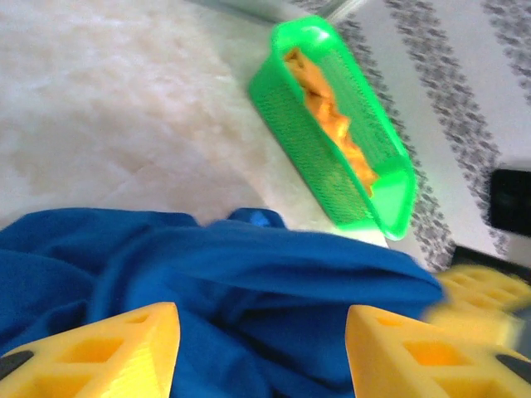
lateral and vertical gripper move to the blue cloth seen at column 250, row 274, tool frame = 0.6 centimeters to the left, then 3.6 centimeters down.
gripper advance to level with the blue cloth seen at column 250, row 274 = 6.6 centimeters.
